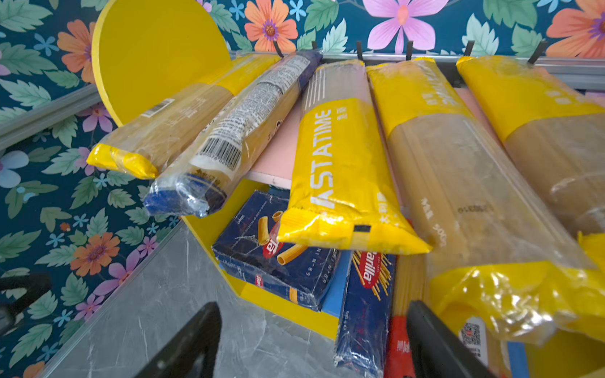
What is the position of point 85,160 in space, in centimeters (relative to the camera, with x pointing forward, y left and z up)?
(57.6, 50.0, 6.3)

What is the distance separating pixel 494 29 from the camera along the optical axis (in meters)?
0.327

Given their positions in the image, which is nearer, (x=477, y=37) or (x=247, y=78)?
(x=247, y=78)

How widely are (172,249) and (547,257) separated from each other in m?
0.774

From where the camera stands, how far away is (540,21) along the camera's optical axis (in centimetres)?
30.1

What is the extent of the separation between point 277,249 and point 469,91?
341 mm

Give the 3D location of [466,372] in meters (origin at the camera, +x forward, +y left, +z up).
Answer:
(0.063, -0.042, -0.043)

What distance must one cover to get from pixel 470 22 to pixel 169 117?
1.402ft

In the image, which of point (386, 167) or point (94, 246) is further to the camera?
point (94, 246)

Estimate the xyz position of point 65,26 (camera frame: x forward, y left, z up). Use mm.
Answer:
(485, 472, 304)

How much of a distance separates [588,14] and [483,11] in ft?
0.385

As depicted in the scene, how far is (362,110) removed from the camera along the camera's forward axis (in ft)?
0.705

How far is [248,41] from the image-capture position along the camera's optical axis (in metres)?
0.510

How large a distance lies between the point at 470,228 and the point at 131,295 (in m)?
0.750

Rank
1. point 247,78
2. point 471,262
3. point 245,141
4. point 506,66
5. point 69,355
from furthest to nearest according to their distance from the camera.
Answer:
1. point 69,355
2. point 247,78
3. point 506,66
4. point 245,141
5. point 471,262

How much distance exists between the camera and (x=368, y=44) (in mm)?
414

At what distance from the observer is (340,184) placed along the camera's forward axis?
15.3 cm

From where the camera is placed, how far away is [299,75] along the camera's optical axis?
0.289m

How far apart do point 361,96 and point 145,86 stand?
253mm

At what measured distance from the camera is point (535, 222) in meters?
0.120

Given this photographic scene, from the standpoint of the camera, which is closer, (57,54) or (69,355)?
(57,54)

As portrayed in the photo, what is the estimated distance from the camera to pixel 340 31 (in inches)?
16.53

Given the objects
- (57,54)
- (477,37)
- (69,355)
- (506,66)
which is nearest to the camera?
(506,66)
